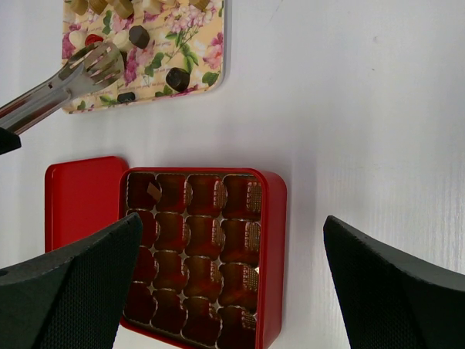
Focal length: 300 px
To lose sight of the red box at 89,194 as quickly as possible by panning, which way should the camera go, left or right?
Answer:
right
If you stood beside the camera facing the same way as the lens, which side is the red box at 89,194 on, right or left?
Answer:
left
